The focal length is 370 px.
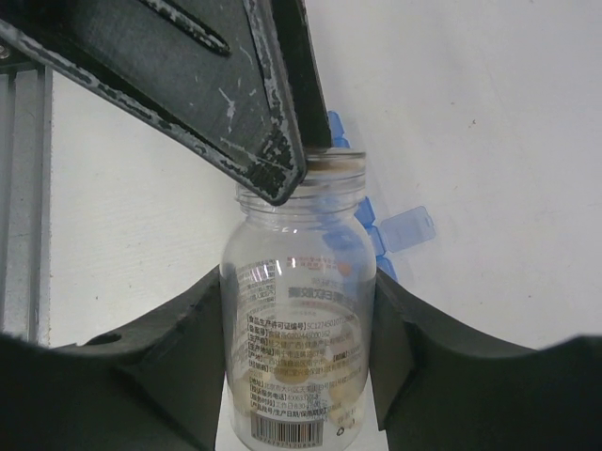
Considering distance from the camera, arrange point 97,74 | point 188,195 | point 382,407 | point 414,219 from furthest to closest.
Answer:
point 188,195, point 414,219, point 382,407, point 97,74

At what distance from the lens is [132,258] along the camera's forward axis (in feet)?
1.044

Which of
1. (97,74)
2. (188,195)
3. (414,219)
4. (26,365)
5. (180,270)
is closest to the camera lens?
(26,365)

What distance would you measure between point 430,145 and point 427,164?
22 millimetres

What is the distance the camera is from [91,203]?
33.4cm

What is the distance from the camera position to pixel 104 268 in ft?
1.036

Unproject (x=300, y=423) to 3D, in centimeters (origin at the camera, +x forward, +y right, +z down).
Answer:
(10.7, -0.1, 5.8)

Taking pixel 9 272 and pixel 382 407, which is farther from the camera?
pixel 9 272

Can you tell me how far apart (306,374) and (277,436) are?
23mm

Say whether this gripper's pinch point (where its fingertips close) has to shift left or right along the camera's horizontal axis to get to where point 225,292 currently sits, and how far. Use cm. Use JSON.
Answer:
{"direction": "left", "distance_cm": 2.3}

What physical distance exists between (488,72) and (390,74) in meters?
0.101

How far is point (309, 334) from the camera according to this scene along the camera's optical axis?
0.102 metres

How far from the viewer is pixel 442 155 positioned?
1.134 feet

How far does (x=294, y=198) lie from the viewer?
0.095m

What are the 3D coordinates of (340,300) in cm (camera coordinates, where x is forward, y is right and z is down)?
(10.3, 1.1, 2.0)

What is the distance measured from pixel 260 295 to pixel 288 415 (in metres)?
0.038

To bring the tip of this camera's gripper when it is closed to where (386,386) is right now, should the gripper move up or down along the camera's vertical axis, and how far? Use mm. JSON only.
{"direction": "down", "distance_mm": 29}

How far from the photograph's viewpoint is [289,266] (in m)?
0.100

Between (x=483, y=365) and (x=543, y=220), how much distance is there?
13.22 inches

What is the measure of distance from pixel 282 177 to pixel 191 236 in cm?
25.3

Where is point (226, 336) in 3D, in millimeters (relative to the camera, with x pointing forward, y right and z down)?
(119, -25, 35)

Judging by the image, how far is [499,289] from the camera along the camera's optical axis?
0.307 meters

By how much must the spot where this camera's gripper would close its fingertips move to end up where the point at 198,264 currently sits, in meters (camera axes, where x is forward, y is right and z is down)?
(0.167, -0.089, 0.014)

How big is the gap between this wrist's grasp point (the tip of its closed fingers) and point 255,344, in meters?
0.048

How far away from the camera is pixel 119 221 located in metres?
0.329

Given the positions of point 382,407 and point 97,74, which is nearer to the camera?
point 97,74

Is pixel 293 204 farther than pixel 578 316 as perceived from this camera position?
No
